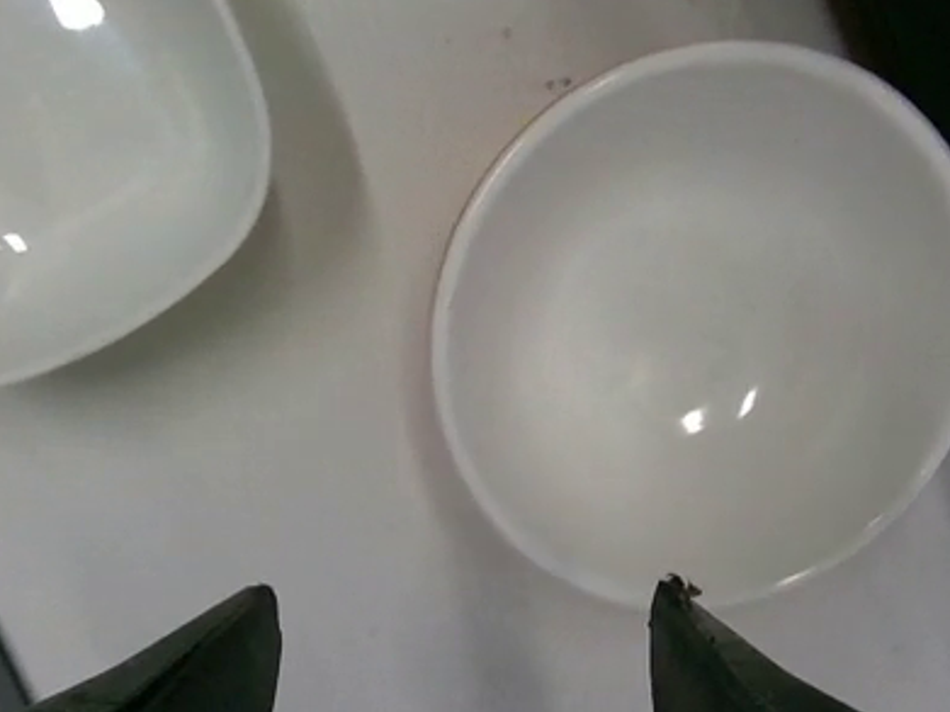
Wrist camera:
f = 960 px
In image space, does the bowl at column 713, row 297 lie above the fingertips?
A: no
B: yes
B
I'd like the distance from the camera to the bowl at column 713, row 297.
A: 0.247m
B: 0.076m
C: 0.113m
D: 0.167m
A
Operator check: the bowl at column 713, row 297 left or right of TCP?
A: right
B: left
A
